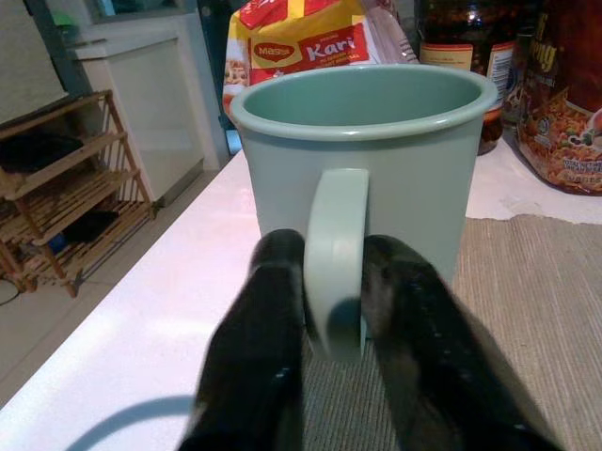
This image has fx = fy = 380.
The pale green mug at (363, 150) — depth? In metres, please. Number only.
0.097

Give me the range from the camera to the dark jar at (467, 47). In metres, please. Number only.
0.221

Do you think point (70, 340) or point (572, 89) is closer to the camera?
point (70, 340)

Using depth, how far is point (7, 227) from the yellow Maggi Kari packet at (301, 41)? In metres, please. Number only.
1.438

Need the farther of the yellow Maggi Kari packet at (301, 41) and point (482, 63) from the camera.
point (482, 63)

